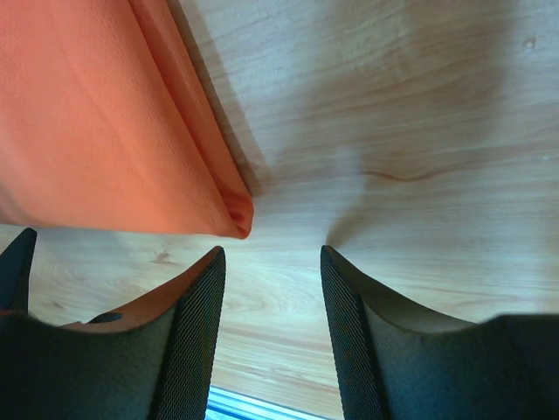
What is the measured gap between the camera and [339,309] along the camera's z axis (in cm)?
11.0

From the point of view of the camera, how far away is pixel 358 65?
0.10m

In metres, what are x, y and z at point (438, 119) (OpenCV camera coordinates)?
(0.047, -0.026, 0.097)

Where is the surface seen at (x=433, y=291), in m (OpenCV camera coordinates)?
(0.067, 0.035, 0.143)

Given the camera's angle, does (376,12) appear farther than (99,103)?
No

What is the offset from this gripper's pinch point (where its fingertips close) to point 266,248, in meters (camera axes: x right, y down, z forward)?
(-0.003, -0.001, 0.018)

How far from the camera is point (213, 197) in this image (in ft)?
0.44

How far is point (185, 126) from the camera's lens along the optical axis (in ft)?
0.40

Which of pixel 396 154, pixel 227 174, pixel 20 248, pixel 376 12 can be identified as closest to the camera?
pixel 376 12

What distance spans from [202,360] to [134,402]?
0.139ft

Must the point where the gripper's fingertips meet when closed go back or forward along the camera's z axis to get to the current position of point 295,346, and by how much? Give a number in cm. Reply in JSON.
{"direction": "forward", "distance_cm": 7.7}

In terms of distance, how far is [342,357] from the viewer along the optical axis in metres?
0.11

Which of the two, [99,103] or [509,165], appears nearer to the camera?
[509,165]

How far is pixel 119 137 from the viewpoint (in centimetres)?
12.9

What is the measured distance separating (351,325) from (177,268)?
0.15 m

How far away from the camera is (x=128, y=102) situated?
11.4 centimetres

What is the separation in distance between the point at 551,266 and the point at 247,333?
185 millimetres

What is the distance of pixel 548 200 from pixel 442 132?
0.04 meters

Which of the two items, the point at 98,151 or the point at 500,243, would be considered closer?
the point at 500,243

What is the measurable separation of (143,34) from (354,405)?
4.97 inches

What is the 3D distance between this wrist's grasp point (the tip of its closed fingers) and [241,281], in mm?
56

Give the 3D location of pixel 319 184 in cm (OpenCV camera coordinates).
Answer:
(1.7, -0.9, 12.9)

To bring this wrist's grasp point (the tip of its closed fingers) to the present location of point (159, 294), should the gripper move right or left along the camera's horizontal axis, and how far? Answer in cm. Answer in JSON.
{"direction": "left", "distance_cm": 3.1}

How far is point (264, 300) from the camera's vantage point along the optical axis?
0.20 meters

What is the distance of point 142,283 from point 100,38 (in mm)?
192

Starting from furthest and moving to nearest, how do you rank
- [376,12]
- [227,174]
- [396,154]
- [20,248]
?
[20,248]
[227,174]
[396,154]
[376,12]

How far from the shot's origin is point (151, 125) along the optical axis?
0.12 m
